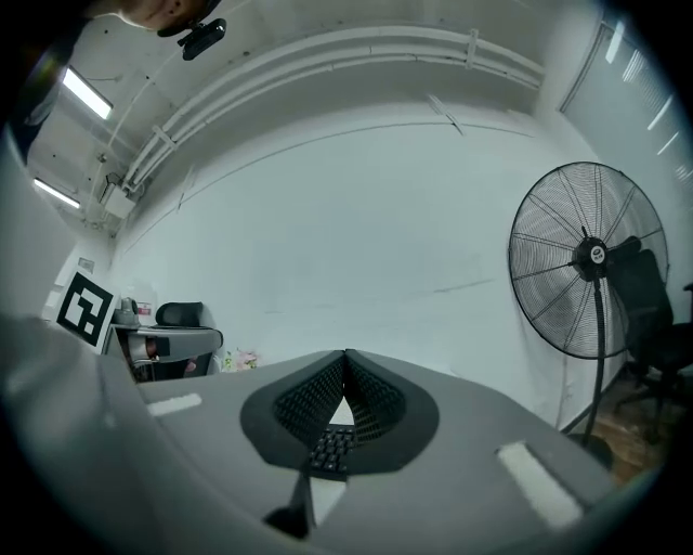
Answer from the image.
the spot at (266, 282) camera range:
28.8 inches
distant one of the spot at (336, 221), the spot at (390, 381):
the spot at (336, 221)
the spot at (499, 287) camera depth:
21.4 inches
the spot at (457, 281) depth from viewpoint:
23.1 inches
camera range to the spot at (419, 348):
21.8 inches
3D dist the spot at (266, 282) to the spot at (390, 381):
30.5 inches
